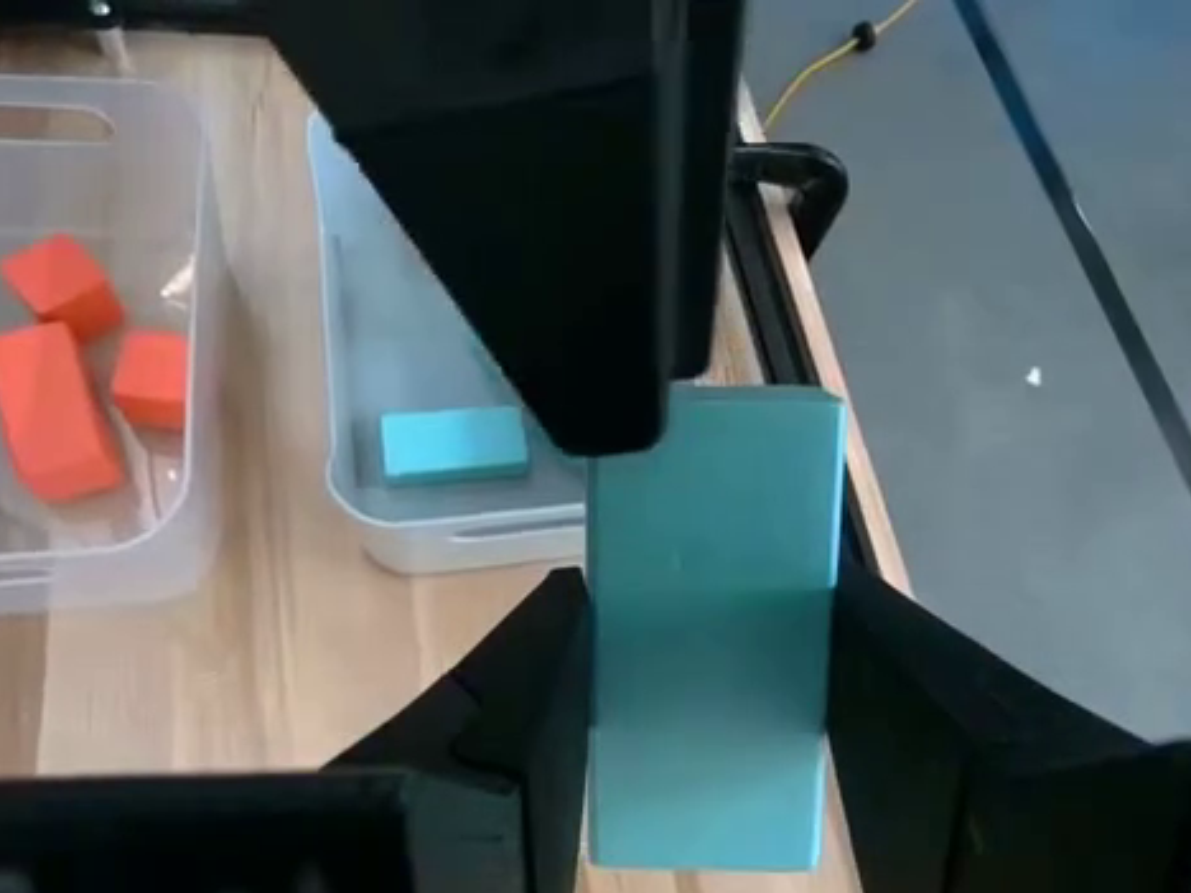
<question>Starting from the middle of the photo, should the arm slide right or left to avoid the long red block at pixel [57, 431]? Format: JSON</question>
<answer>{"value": "right"}</answer>
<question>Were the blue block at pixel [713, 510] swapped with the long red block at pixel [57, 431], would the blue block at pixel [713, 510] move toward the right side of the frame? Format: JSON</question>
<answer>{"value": "no"}</answer>
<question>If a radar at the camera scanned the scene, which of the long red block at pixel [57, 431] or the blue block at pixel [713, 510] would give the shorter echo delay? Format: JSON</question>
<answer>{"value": "the blue block"}</answer>
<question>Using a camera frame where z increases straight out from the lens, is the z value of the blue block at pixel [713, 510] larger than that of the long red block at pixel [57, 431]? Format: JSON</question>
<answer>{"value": "no"}</answer>
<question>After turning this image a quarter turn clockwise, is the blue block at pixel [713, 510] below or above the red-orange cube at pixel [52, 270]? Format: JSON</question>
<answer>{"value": "below"}</answer>
